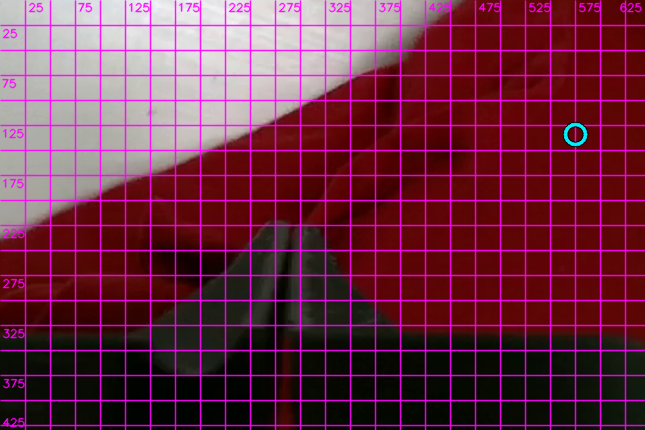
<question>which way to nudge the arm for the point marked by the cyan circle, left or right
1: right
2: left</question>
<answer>1: right</answer>
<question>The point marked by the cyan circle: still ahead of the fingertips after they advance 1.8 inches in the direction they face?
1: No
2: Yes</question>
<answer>2: Yes</answer>
